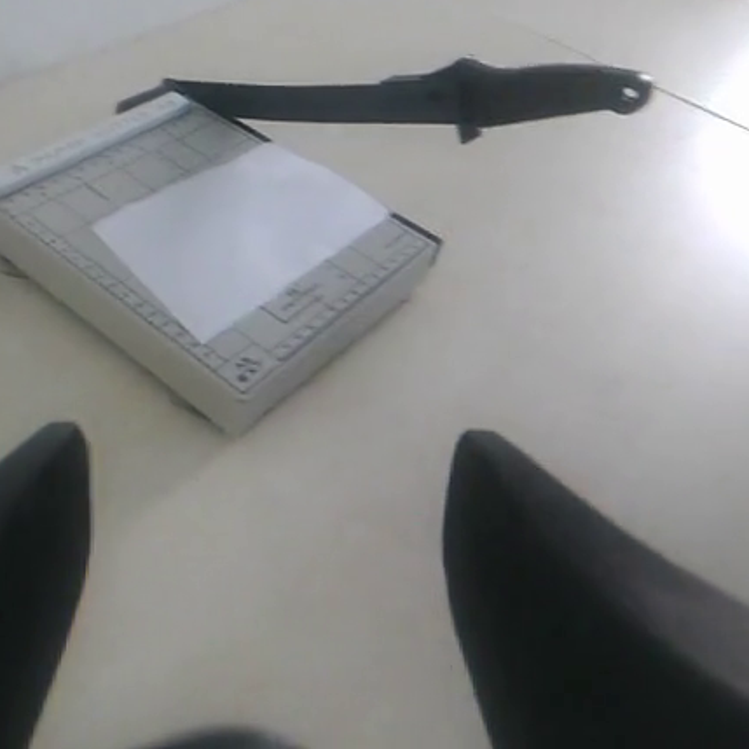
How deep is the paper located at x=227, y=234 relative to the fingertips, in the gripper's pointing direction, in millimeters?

378 mm in the pointing direction.

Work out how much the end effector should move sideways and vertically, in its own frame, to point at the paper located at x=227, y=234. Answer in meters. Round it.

Move the gripper 0.02 m left and 0.07 m down.

